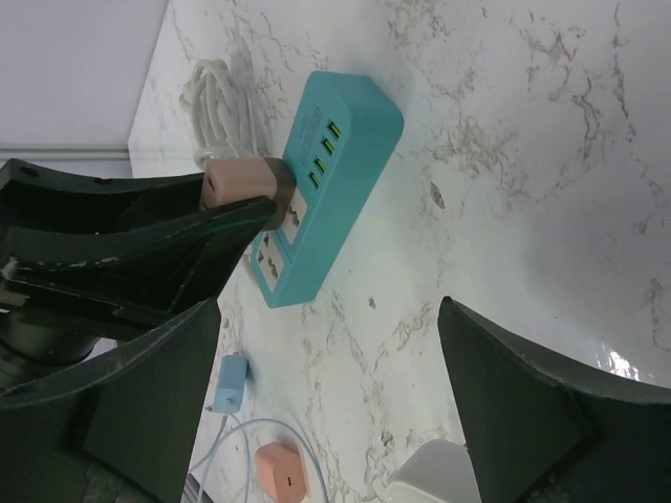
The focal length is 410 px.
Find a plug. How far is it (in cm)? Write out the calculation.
Location: (229, 393)
Endpoints: (225, 412), (237, 354)
Span in the image = √((237 − 225)² + (412 − 354)²) = 59 px
Real span ≈ 5.7 cm
Distance = focal length × real span / span in the image = 410 × 5.7 / 59 = 39.6 cm
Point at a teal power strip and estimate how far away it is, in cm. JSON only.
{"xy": [348, 126], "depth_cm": 18.9}
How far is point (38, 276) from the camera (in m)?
0.16
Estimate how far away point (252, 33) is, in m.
0.33
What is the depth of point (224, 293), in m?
0.47
